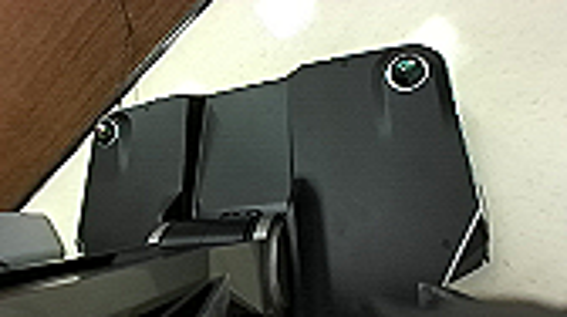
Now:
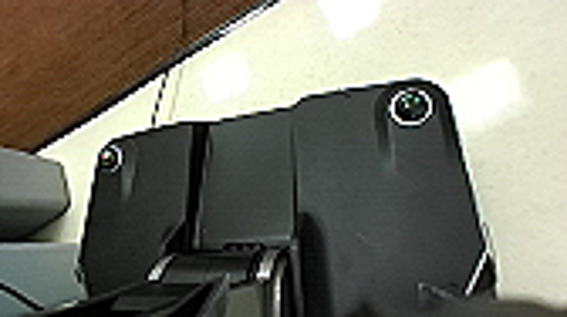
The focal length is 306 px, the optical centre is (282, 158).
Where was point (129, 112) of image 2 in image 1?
hidden
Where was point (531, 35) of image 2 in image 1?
out of view
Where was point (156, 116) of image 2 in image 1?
hidden
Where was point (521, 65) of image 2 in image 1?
out of view
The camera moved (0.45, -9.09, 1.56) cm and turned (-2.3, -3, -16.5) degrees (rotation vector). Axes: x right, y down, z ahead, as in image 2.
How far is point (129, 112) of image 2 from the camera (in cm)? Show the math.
Match in image 1: hidden, so can't triangulate
Estimated depth ~ 94.4 cm
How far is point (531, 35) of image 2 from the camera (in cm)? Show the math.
Match in image 1: out of view, so can't triangulate
Estimated depth ~ 65.2 cm
